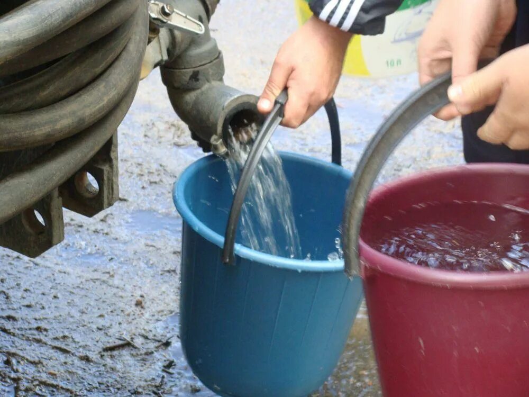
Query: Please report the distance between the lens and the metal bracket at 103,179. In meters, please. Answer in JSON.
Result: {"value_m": 1.29}
